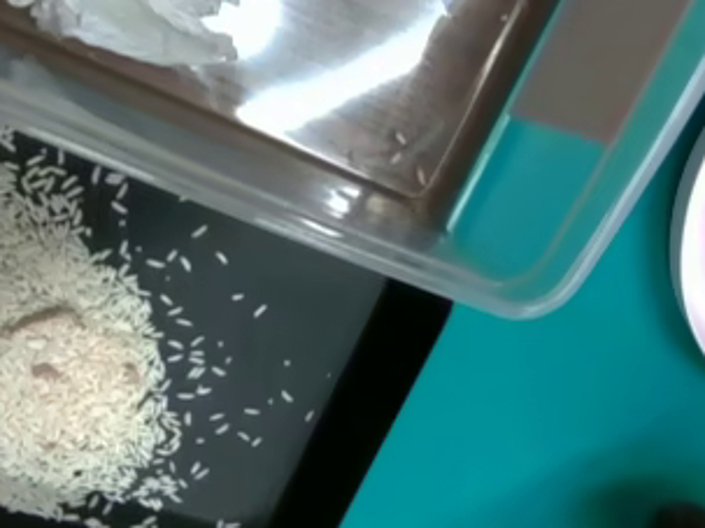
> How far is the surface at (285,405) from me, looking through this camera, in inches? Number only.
12.6
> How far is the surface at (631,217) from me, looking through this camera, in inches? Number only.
13.2
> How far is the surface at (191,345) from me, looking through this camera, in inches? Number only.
11.8
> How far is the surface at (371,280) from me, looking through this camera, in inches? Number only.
12.4
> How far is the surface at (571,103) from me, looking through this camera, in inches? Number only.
10.0
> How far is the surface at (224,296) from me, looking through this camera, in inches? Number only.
11.7
